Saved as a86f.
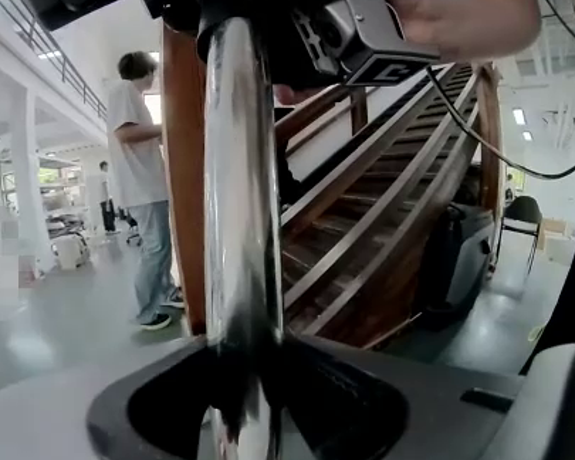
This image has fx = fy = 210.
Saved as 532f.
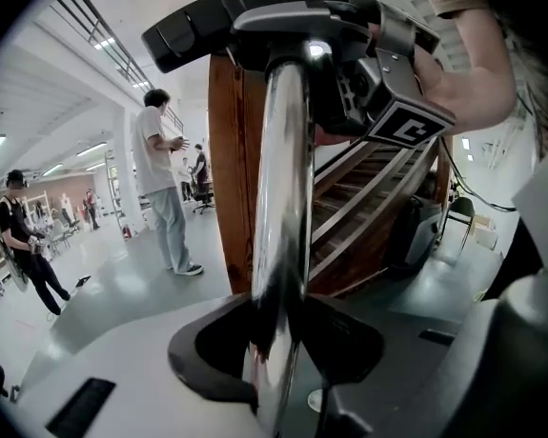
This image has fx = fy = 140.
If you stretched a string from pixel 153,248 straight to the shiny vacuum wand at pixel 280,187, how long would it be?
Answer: 94.5 inches
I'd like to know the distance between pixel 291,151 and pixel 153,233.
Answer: 117.3 inches
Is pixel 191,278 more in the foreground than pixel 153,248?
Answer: yes
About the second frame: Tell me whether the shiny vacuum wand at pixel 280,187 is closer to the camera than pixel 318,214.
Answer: yes
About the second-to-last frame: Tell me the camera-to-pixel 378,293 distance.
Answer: 36.4 inches
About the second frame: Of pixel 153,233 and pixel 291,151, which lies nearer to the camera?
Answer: pixel 291,151
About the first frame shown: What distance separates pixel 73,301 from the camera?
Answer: 48.9 inches
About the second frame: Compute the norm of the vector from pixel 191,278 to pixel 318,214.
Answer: 53.1 inches
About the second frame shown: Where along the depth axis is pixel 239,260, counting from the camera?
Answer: 14.9 inches
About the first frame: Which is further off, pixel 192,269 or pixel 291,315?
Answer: pixel 291,315
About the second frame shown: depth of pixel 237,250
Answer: 14.5 inches
